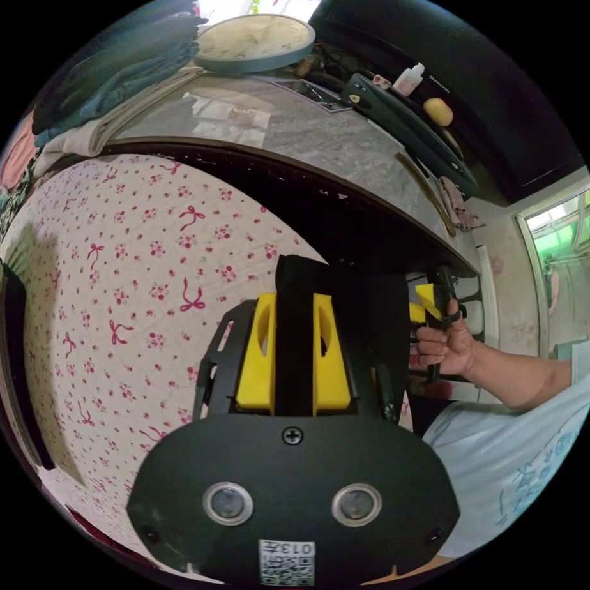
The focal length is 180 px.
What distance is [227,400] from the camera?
0.06m

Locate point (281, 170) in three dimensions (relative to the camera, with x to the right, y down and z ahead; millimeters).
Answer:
(-20, -186, 233)

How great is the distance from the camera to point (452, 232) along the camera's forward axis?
32.9cm

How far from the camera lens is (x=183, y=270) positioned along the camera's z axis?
0.586 ft

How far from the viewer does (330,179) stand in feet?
0.78

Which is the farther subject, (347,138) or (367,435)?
(347,138)

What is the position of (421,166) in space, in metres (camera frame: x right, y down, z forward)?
(0.353, -0.361, 0.351)

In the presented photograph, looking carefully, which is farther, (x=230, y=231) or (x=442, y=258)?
(x=442, y=258)

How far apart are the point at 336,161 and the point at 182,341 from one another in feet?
1.09

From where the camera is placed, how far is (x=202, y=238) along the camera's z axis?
19.1cm

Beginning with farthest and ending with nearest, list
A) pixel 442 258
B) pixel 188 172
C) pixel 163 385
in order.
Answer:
1. pixel 442 258
2. pixel 188 172
3. pixel 163 385

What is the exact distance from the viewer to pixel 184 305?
17.4 centimetres

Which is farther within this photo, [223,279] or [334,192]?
[334,192]

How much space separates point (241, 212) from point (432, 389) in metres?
0.77

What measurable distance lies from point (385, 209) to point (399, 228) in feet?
0.20

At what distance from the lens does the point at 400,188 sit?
0.29 m

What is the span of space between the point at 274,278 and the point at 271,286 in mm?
11

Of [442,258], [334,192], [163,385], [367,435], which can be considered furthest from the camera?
[442,258]

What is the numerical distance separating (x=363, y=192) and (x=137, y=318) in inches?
14.02

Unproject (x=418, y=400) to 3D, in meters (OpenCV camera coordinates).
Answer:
(0.392, 0.331, 0.431)

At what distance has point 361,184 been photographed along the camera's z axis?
24.8 cm

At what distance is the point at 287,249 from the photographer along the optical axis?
0.725 feet

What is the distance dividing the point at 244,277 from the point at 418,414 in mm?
581
